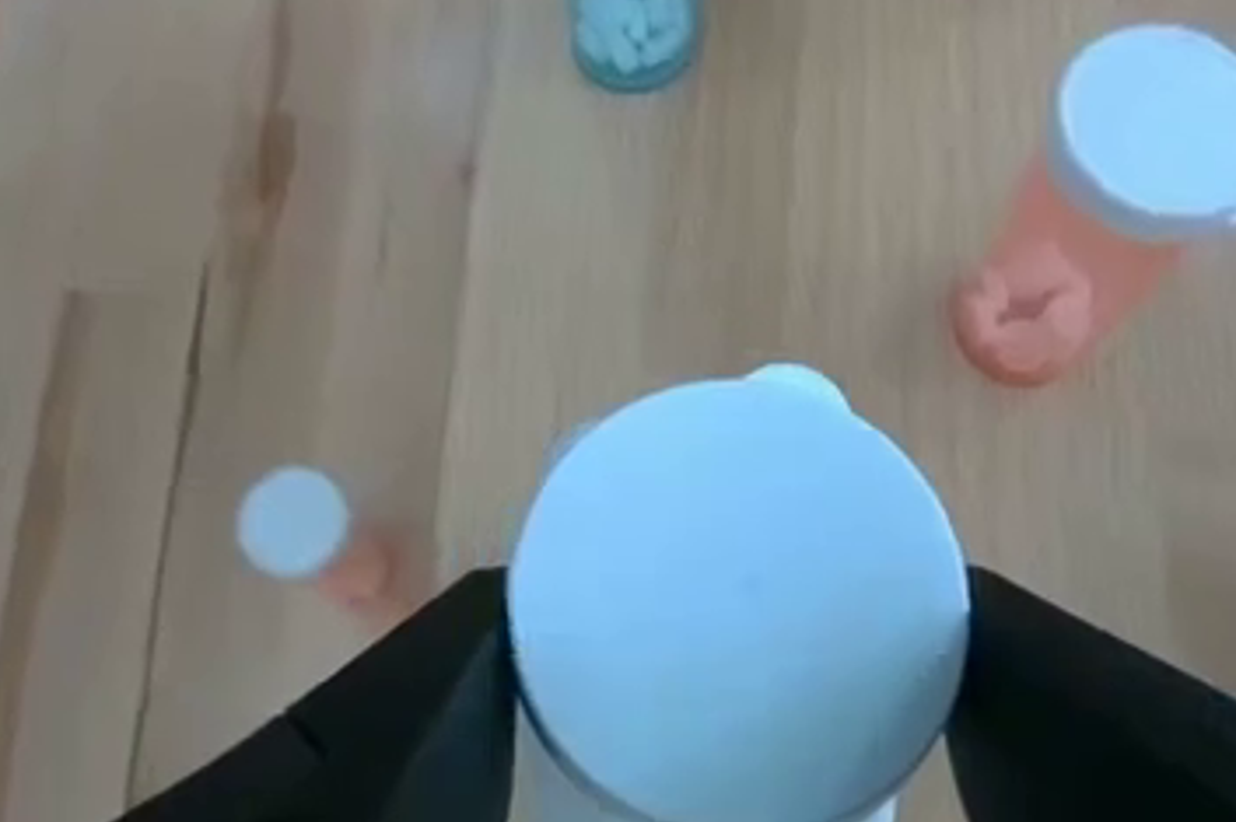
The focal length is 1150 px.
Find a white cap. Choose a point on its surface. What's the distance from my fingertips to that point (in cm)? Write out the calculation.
Where the fingertips would meet: at (756, 634), depth ≈ 10.9 cm
White cap: at (1164, 110), depth ≈ 13.7 cm
Ahead = object depth - fingertip depth = 13.7 - 10.9 = 2.8 cm
Right of the fingertips ≈ 5.2 cm
Down from the fingertips ≈ -5.8 cm
Total distance = sqrt(ahead^2 + right^2 + down^2) = sqrt(2.8^2 + 5.2^2 + (-5.8)^2) = 8.3 cm
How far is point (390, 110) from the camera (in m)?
0.380
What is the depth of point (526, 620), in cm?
9.4
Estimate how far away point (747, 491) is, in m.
0.099
